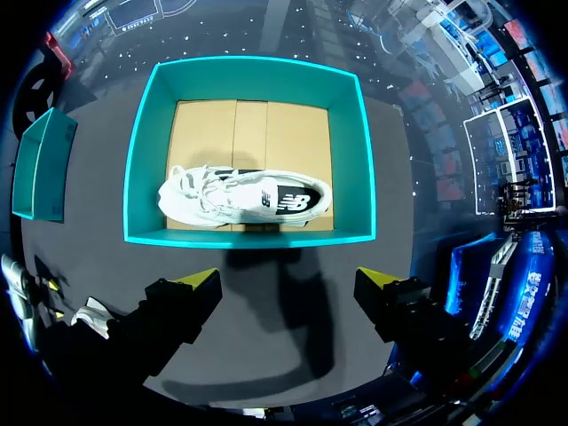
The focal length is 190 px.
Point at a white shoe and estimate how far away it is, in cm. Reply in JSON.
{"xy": [244, 200], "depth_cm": 26.7}
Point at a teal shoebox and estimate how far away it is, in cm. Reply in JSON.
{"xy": [248, 63], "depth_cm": 24.8}
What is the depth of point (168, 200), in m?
0.264
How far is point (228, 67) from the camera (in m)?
0.252
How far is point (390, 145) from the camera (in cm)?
45.6
